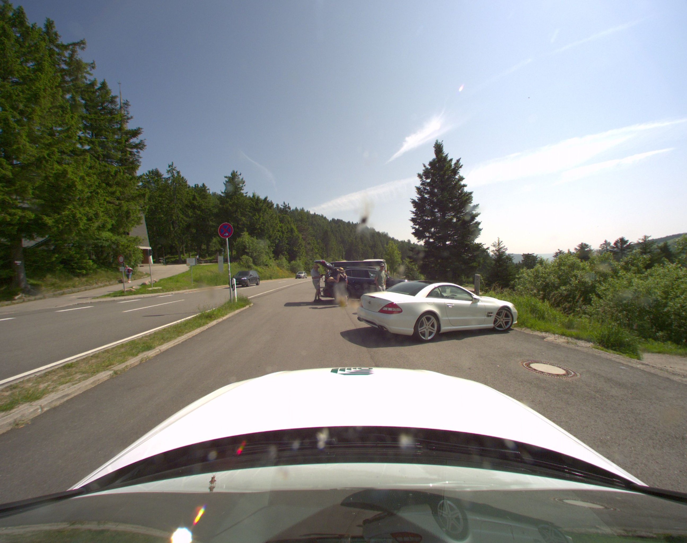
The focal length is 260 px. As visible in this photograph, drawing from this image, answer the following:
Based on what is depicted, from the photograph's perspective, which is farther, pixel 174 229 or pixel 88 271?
pixel 174 229

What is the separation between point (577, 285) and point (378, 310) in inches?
728

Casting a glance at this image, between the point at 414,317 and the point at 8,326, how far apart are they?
38.4ft

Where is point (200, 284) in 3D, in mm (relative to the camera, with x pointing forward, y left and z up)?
(27523, 15855, -1533)

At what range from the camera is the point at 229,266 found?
42.2 m

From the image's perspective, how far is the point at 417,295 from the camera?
228 inches

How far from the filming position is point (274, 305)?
1109cm

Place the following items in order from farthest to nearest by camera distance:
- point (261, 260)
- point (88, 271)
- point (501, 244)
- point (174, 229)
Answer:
point (174, 229), point (261, 260), point (501, 244), point (88, 271)

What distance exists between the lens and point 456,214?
19162 millimetres

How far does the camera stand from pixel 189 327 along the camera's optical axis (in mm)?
6567

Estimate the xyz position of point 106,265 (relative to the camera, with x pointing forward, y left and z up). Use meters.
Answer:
(26.76, 25.21, 0.49)

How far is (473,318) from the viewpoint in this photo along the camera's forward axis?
6.22 meters

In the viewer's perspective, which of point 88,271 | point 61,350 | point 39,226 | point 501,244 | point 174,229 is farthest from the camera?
point 174,229

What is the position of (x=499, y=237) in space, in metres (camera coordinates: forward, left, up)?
(27.87, -16.37, 3.48)

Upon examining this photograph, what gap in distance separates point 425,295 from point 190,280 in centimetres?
2965

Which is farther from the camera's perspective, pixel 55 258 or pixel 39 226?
pixel 55 258

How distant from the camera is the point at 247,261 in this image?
149ft

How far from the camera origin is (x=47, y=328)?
7.16 meters

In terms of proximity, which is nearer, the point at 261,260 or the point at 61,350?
the point at 61,350

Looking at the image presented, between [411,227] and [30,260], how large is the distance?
92.1 feet

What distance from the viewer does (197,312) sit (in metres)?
9.37

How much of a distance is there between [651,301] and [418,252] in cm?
1250

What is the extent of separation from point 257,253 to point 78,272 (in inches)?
1142
